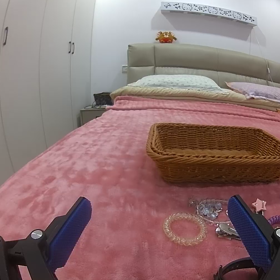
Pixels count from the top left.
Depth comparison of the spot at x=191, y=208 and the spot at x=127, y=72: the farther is the spot at x=127, y=72.
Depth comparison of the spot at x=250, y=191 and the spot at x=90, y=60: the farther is the spot at x=90, y=60.
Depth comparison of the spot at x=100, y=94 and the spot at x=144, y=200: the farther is the spot at x=100, y=94.
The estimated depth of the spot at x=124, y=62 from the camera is 1.9 meters.
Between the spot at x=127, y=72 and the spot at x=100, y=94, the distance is 0.4 meters.
